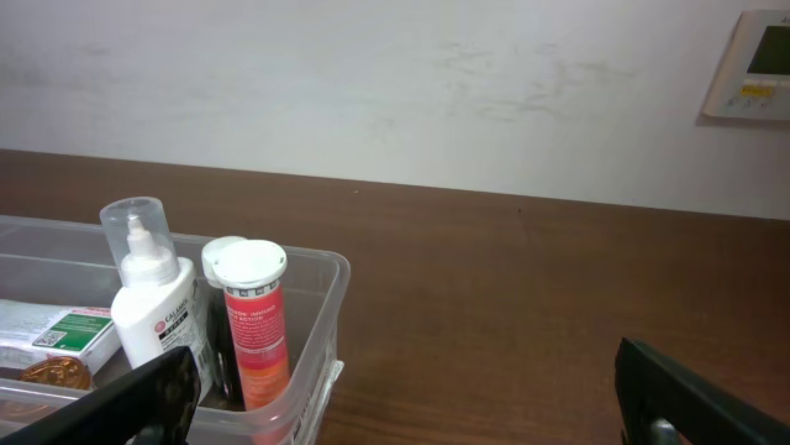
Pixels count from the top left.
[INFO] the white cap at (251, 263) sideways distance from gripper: left by 67 mm
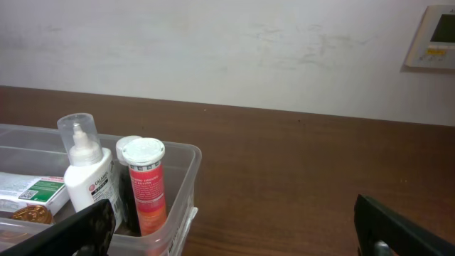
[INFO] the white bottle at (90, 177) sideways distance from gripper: left by 134 mm
